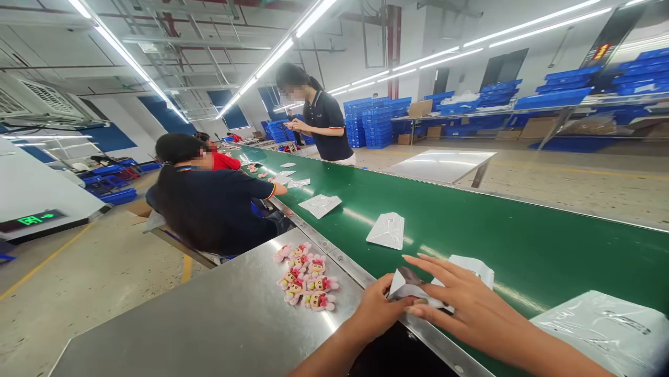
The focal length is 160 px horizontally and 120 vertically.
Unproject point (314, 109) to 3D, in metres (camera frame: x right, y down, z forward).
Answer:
(-0.107, -0.741, 1.105)

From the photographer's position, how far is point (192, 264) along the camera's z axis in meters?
1.572

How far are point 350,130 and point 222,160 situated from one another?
3258mm

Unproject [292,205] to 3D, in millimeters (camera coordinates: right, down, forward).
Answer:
(-184, 88, 813)

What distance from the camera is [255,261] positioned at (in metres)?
0.513

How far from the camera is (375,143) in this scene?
3746mm

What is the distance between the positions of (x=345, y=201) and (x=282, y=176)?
54.4 centimetres

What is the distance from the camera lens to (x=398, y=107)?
3.688 meters

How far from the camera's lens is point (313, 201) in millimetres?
771

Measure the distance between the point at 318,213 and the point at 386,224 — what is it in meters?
0.279

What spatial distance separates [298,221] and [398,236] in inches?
14.96

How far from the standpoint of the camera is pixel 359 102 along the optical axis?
3390 millimetres

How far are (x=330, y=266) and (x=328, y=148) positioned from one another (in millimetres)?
1075

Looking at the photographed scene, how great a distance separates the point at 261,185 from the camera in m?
0.757

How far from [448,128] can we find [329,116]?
3.940m

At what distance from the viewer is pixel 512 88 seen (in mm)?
3179

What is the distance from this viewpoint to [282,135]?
4.488 metres

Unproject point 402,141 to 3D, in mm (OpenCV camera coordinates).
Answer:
(1733, -1620, 3928)
